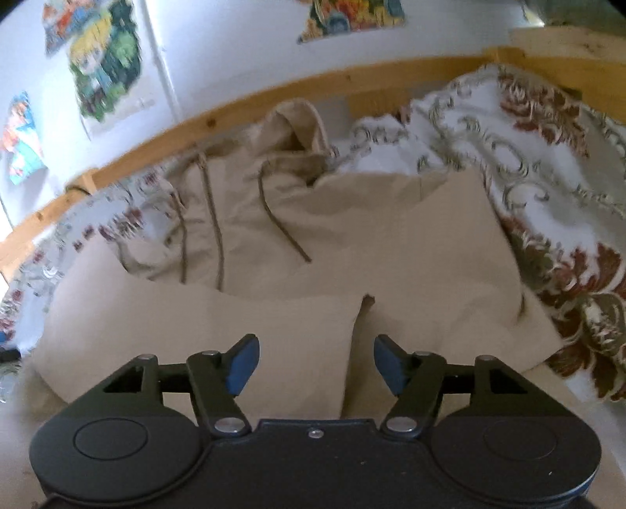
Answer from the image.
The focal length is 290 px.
What depth would a depth sensor at the camera report for the beige hoodie at <313, 219>, in cm? Leave out the unit.

31.4

Seen from the camera, which is farther off, the spot at <198, 132> or the patterned bedspread at <548, 165>?

spot at <198, 132>

Give me the depth of the rail at <254, 106>. Answer in cm. Leave out the unit.

50.1

